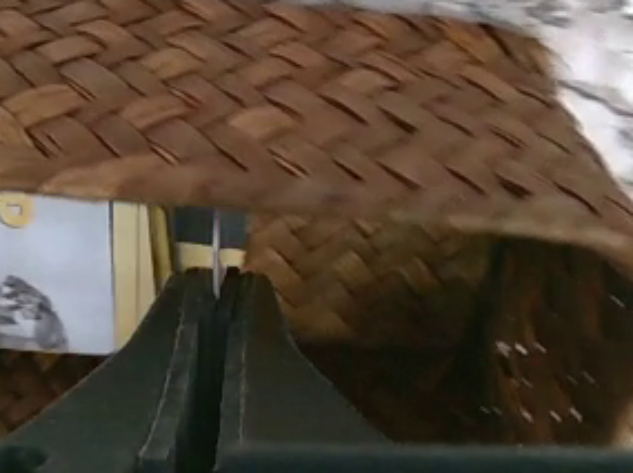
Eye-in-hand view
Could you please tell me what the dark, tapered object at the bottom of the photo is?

It appears to be the robot's or hand-held device's gripper.

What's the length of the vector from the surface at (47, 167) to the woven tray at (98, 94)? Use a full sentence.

The woven tray at (98, 94) lies at a distance from the surface at (47, 167) of about 2.4 centimeters.

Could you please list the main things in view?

Woven brown basket, dark gripper, box-like item with a picture

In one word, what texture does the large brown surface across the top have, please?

Woven

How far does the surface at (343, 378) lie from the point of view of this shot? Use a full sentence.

The z-distance from the camera to the surface at (343, 378) is 22.4 centimeters.

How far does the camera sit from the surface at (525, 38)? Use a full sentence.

The surface at (525, 38) is at a depth of 18.7 centimeters.

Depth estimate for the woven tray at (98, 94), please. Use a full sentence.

In this image, the depth of the woven tray at (98, 94) is roughly 13.6 centimeters.

